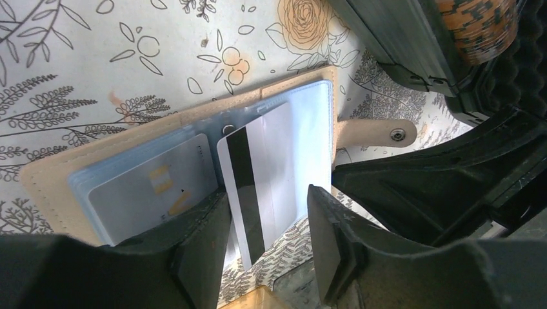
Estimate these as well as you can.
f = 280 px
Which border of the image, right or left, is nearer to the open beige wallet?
left
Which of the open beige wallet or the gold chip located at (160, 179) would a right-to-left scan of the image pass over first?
the gold chip
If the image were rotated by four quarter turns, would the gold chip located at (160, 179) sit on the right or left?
left
